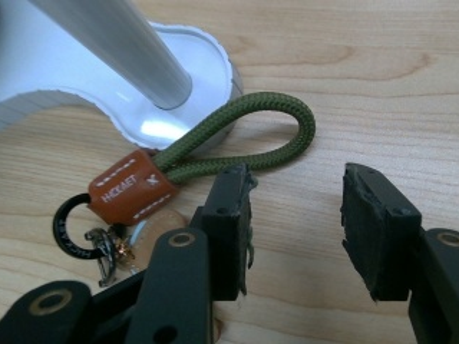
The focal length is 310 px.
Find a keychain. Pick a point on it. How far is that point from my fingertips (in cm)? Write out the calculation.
Where the fingertips would meet: at (296, 189), depth: about 11.2 cm
Keychain: at (136, 187), depth: about 12.6 cm
Ahead = object depth - fingertip depth = 12.6 - 11.2 = 1.4 cm
Right of the fingertips: about -6.3 cm
Down from the fingertips: about 0.0 cm
Total distance = sqrt(ahead^2 + right^2 + down^2) = sqrt(1.4^2 + (-6.3)^2 + 0.0^2) = 6.5 cm
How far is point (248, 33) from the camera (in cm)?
15.0
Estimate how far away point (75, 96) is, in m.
0.14
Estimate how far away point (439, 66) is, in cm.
13.5
